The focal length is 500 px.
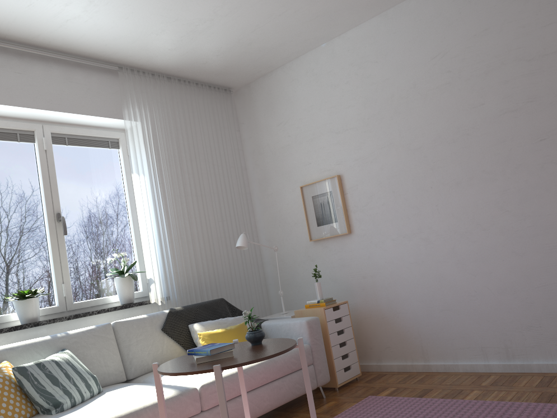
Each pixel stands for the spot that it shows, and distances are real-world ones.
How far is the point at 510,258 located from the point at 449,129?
104 cm

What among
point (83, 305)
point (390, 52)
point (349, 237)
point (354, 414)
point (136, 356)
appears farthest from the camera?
point (349, 237)

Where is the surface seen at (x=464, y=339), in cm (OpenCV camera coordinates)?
(140, 98, 371)

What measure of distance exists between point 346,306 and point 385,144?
1368 millimetres

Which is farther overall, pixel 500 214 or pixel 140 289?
pixel 140 289

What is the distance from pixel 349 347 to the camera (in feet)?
13.1

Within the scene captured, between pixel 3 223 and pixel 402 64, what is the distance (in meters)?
3.24

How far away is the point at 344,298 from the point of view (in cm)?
441

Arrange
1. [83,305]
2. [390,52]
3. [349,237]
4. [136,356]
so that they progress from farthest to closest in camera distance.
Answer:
[349,237]
[390,52]
[83,305]
[136,356]

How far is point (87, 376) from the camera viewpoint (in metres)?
2.85

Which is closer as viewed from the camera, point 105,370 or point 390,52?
point 105,370

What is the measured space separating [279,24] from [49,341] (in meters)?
2.85

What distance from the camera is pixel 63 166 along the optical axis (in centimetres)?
396

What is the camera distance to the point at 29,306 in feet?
10.9

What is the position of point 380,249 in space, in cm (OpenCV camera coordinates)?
(86, 34, 416)

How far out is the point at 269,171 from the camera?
4.95 metres

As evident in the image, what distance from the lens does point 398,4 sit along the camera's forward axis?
4004mm

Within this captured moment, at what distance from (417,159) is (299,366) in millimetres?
1833

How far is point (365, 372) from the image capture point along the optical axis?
167 inches

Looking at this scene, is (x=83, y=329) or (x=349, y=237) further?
(x=349, y=237)

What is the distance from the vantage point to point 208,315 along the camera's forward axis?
3915mm

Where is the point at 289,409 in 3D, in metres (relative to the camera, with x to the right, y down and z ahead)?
(0.08, 1.44, 3.52)

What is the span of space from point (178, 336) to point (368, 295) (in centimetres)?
164
